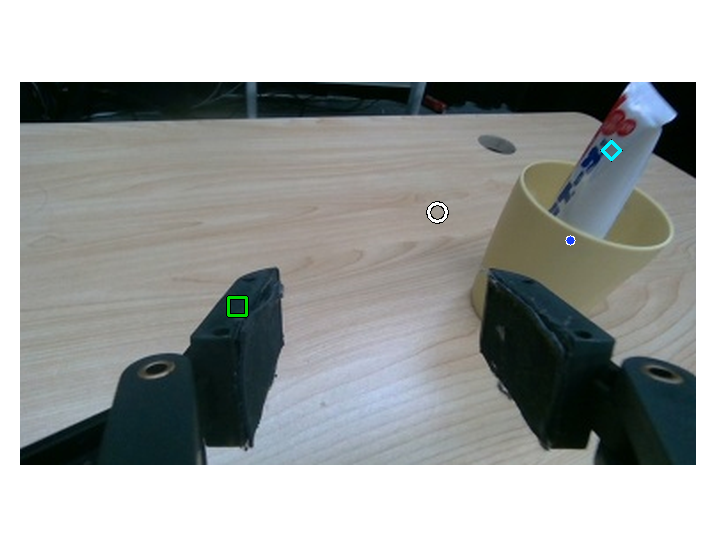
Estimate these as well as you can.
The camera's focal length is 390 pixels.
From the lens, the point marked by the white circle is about 0.37 m away.
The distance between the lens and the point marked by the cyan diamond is 0.18 m.
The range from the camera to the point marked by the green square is 0.08 m.
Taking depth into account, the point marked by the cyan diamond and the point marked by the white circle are 0.19 m apart.
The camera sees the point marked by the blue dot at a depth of 0.20 m.
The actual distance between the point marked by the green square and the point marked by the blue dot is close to 0.18 m.
